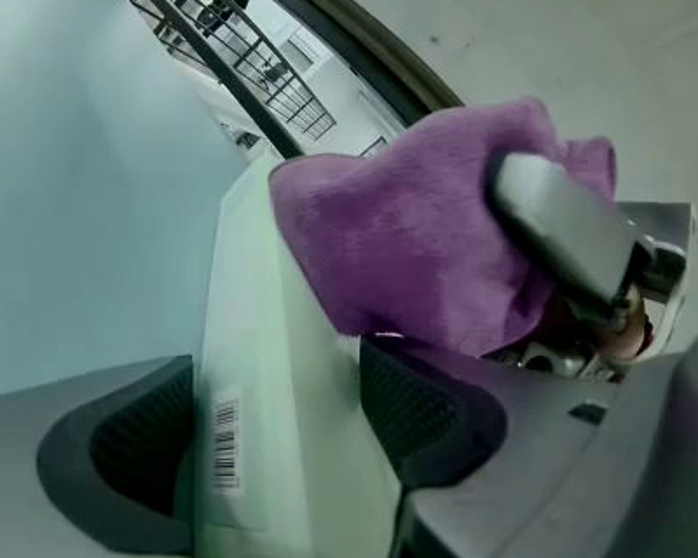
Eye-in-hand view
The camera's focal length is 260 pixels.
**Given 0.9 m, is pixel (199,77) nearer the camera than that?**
Nope

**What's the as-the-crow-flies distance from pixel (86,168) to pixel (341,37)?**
Around 0.39 m

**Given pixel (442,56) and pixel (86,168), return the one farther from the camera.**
Pixel (442,56)

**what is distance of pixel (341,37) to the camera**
Around 0.29 m

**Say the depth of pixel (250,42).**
Around 2.43 m

